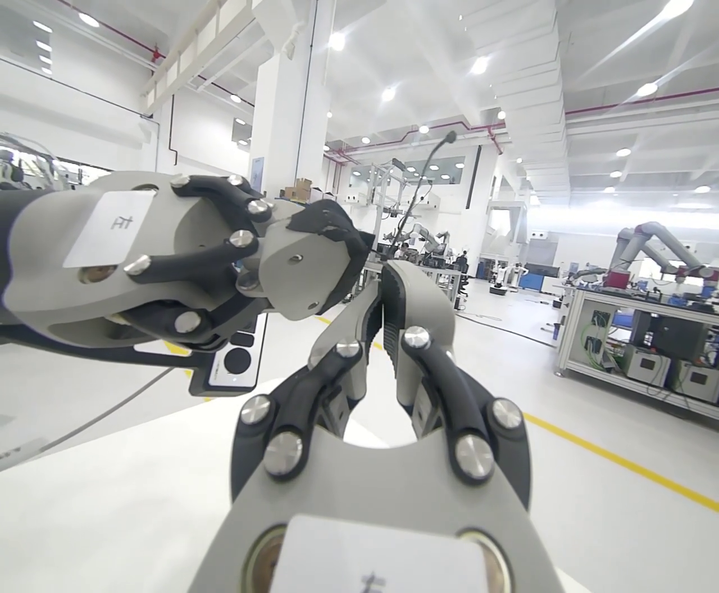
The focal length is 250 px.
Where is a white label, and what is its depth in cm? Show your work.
Pixel: (326, 555)
Opposite edges: (280, 553), (482, 553)
Size in the image = 482 - 280 = 202 px
True size ≈ 3.4 cm
Distance from the camera = focal length * true size / size in the image = 250 * 3.4 / 202 = 4.2 cm
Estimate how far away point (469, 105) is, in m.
4.788
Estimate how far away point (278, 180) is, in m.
4.459
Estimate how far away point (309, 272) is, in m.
0.103
